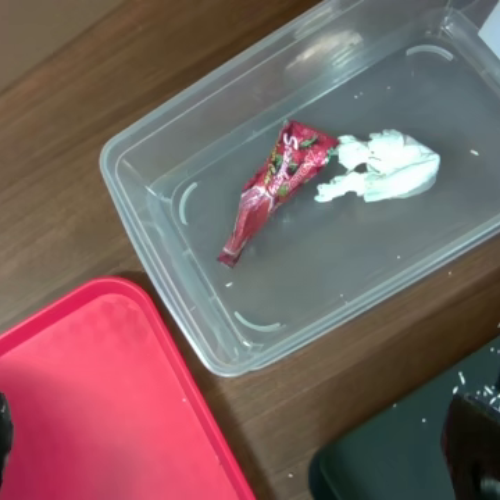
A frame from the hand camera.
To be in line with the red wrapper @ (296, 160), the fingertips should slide 55 mm to the right.
